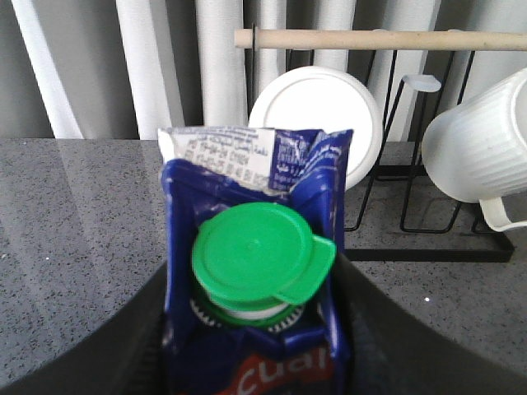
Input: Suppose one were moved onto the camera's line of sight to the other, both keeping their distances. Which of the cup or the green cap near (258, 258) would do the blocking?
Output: the green cap
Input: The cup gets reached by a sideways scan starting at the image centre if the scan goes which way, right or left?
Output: right
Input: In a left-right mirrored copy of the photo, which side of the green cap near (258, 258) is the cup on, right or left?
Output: left
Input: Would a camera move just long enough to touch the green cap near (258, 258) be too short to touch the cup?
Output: yes
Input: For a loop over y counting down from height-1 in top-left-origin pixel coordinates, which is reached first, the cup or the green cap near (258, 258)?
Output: the green cap
